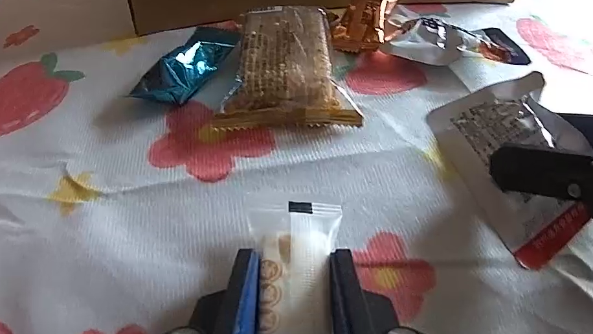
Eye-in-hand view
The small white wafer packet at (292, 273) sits 12 cm from the camera.
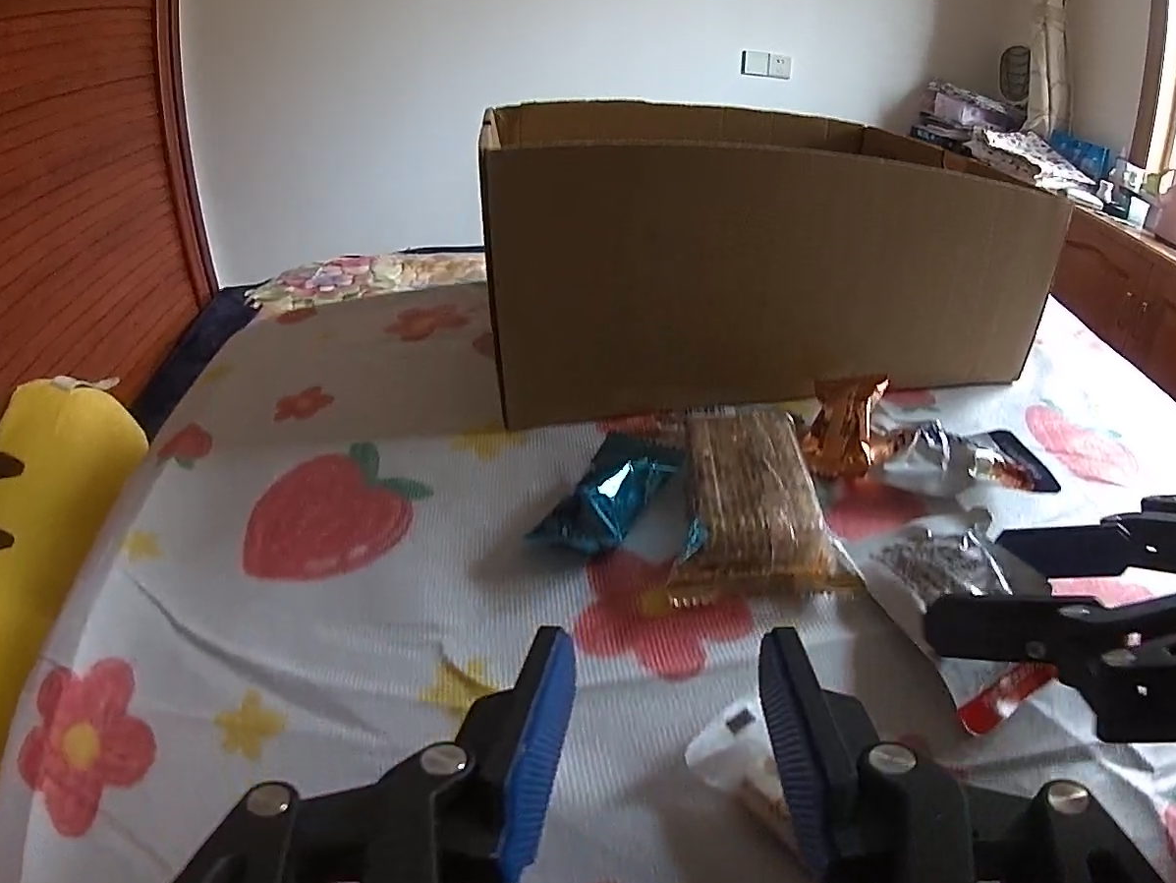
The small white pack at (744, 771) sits 15 cm from the camera.
